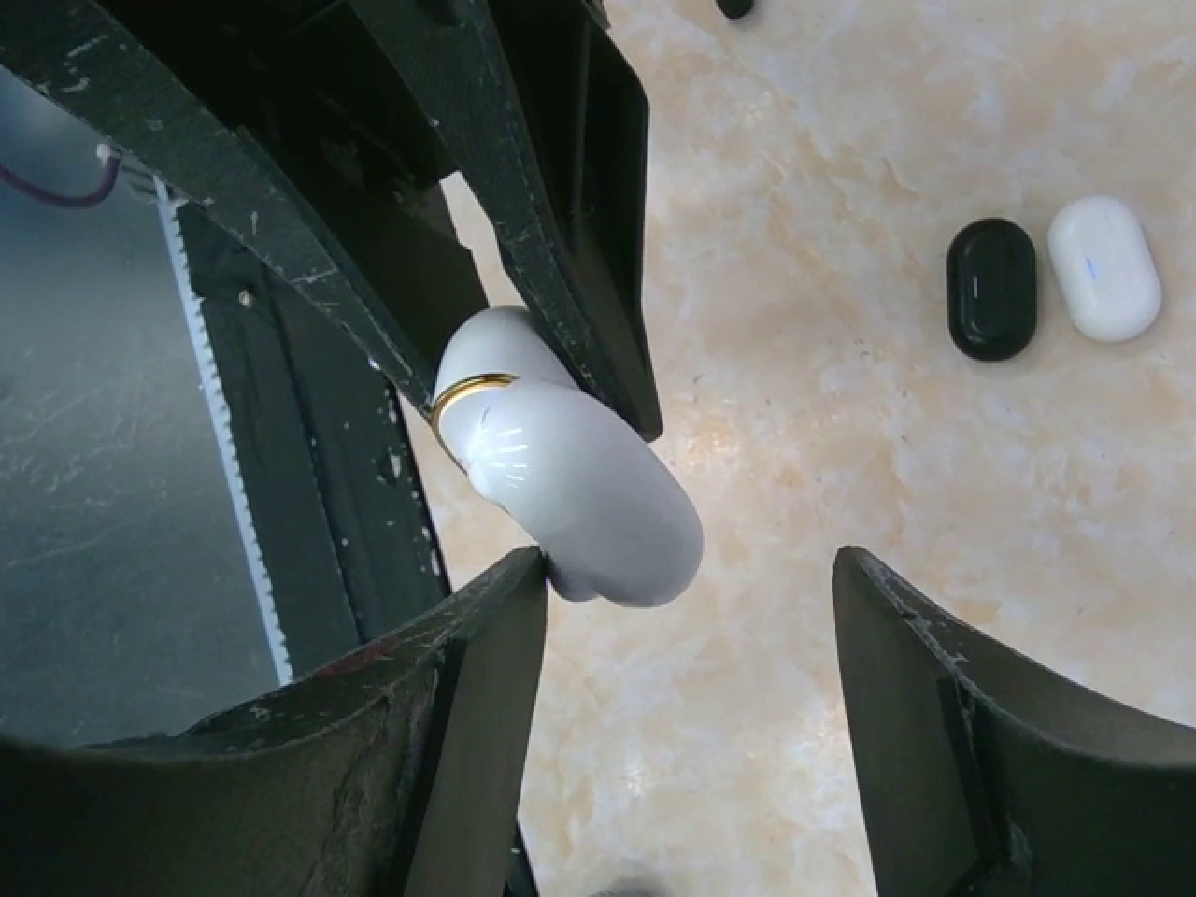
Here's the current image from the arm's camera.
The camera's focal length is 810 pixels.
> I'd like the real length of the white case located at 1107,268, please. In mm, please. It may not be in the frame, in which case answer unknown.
67 mm
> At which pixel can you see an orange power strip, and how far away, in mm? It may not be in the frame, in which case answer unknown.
unknown
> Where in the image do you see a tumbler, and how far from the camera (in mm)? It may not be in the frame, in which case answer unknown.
unknown
